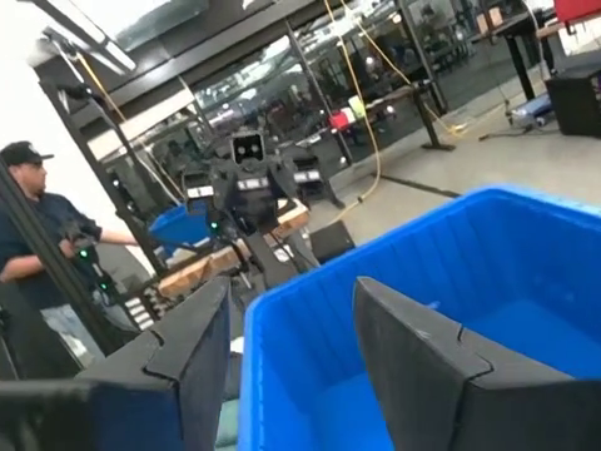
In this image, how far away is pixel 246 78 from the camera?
4715 millimetres

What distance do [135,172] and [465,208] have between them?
3717mm

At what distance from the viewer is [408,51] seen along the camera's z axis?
5009 mm

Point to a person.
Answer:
[4,236]

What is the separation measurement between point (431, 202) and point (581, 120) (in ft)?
4.331

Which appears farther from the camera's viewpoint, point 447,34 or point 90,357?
point 447,34

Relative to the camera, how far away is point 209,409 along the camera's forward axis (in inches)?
3.04

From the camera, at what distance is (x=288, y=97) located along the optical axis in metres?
4.829

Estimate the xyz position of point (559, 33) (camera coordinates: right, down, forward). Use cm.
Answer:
(217.5, -162.8, 361.3)

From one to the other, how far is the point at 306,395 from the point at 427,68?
16.850ft

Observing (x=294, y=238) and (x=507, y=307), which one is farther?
(x=294, y=238)

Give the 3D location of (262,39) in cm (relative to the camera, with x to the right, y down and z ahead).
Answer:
(-44.8, -214.2, 463.8)

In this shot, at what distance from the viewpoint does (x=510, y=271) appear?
0.615 m

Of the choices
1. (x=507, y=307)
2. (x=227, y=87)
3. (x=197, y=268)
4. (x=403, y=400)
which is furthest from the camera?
(x=227, y=87)

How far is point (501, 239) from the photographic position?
0.606 meters

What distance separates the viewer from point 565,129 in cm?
369.6

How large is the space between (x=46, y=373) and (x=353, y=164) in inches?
167.43

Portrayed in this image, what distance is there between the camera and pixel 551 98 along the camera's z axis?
12.116ft
